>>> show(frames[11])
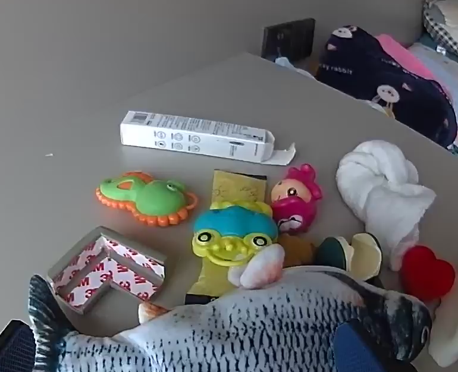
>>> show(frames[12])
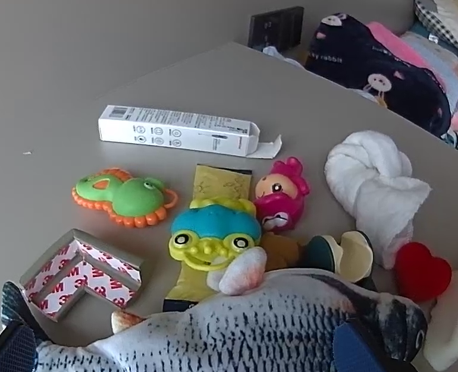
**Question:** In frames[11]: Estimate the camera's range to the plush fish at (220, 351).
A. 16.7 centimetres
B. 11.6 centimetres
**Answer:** A

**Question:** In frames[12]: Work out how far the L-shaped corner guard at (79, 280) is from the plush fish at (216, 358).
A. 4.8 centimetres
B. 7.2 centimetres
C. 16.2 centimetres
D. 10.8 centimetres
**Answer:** D

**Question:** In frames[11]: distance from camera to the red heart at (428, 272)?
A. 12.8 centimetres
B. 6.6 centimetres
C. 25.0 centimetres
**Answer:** C

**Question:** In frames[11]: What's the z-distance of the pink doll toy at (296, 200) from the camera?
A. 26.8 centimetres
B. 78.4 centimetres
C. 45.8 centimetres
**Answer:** A

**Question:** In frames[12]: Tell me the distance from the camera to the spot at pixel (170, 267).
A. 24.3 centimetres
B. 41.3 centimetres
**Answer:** A

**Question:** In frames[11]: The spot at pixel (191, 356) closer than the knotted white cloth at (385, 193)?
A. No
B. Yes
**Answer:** B

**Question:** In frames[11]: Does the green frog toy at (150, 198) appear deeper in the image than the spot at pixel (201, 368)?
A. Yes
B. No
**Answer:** A

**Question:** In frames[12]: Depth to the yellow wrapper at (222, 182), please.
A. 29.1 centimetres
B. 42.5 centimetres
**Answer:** A

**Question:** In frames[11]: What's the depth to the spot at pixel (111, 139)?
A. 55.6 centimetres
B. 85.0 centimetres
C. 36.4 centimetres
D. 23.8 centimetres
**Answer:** C

